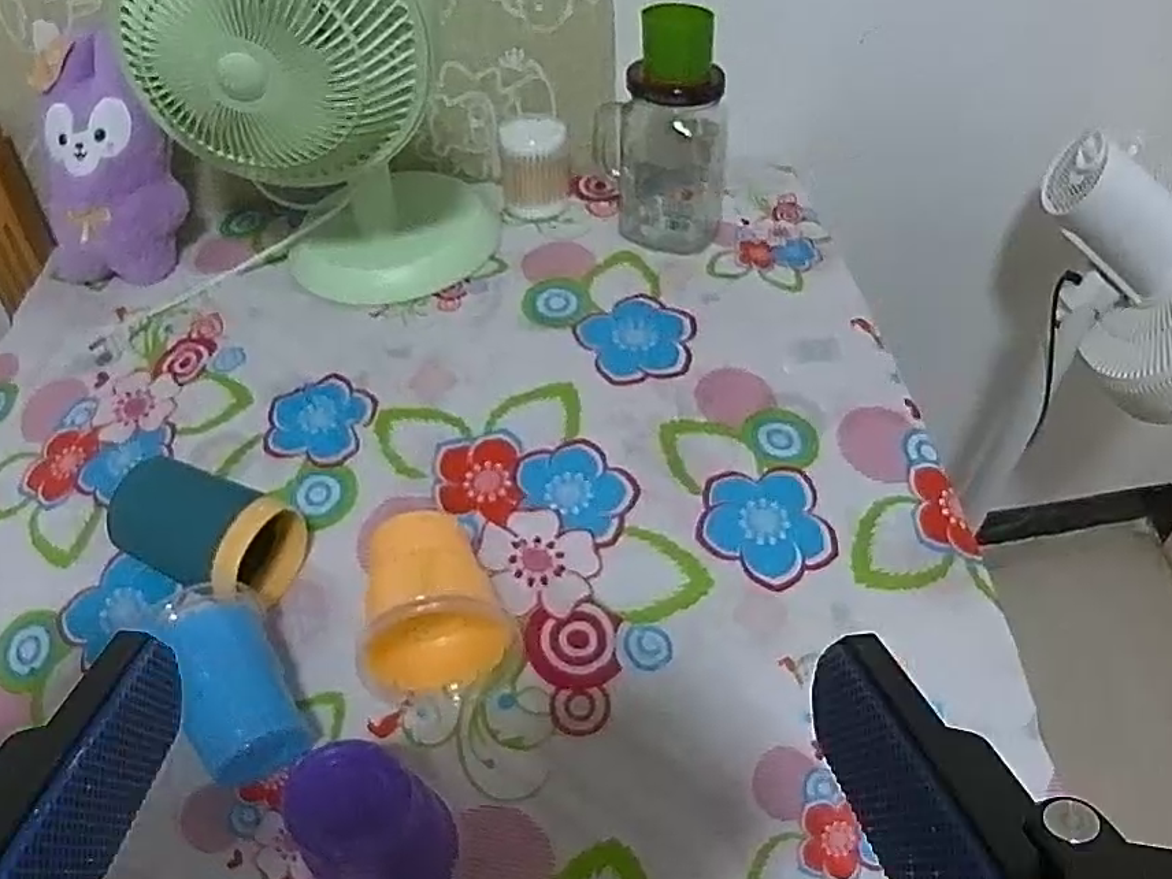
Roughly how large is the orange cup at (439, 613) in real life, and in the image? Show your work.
True size: about 8.7 cm
Endpoints: (435, 691), (445, 514)
Size in pixels = sqrt((445 - 435)^2 + (691 - 514)^2) = 177 px
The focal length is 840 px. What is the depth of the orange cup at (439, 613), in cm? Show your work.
Depth = focal length * true size / size in pixels = 840 * 8.7 / 177 = 41.3 cm
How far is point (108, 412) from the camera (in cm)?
56.9
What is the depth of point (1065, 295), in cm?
65.0
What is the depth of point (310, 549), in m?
0.47
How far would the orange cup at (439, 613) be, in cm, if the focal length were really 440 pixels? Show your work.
Depth = focal length * true size / size in pixels = 440 * 8.7 / 177 = 21.6 cm
